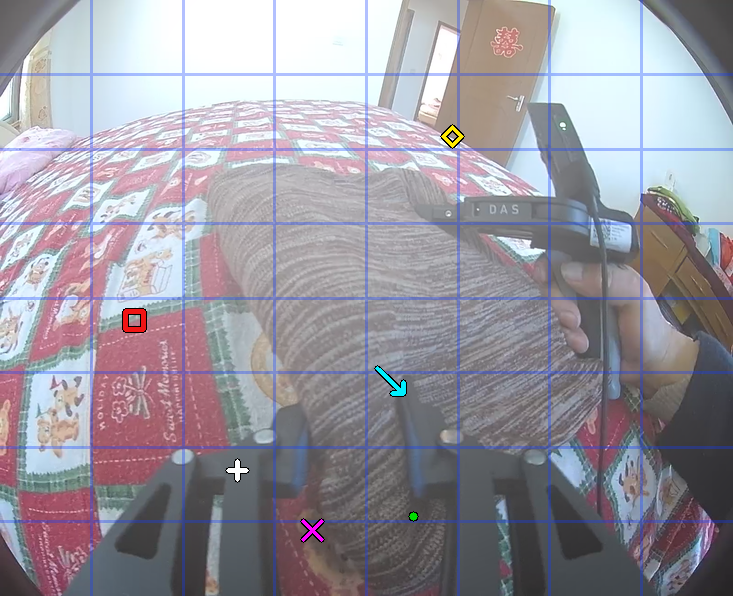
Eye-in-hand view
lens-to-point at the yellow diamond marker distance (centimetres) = 223.7
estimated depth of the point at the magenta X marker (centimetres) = 8.8
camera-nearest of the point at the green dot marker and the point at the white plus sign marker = point at the white plus sign marker
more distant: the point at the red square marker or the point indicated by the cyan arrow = point at the red square marker
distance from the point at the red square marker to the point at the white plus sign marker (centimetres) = 13.5
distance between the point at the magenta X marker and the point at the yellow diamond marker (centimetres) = 296.1
